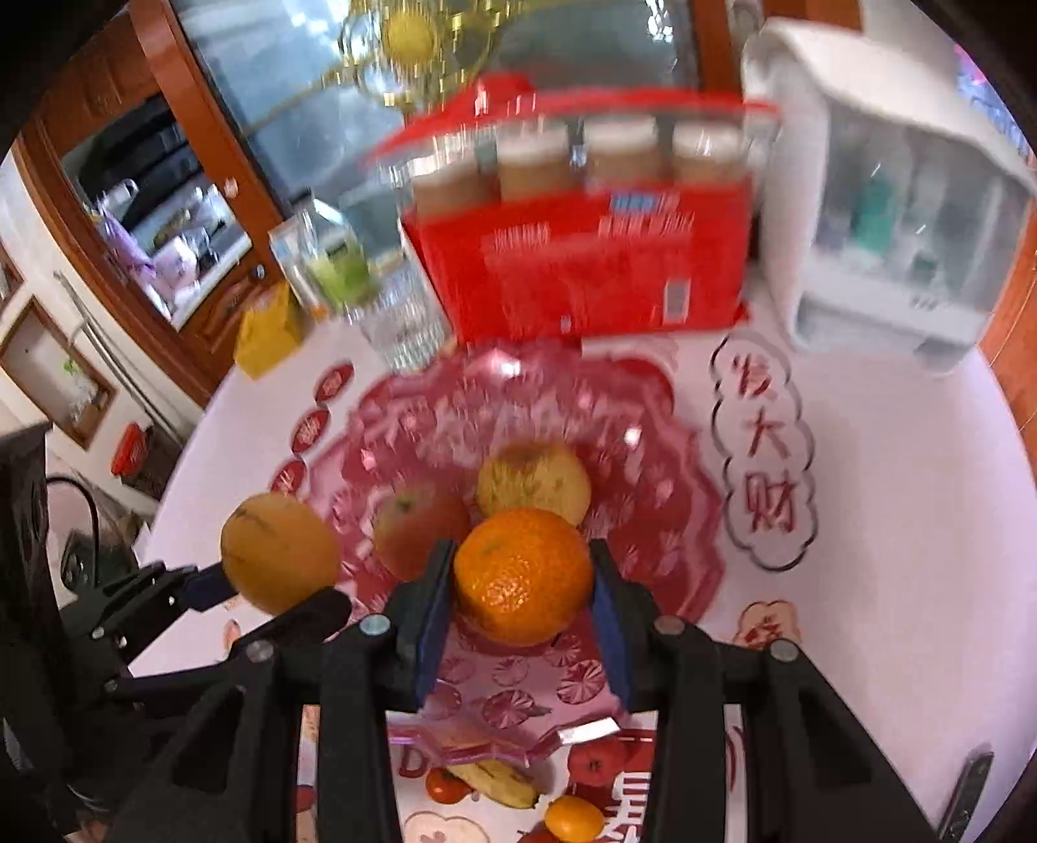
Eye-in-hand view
### Could you estimate the x, y, z coordinates of the apple relative to the camera? I'd like them in centimeters, and the axes are x right, y down, z forward.
(-6.2, 4.9, 23.5)

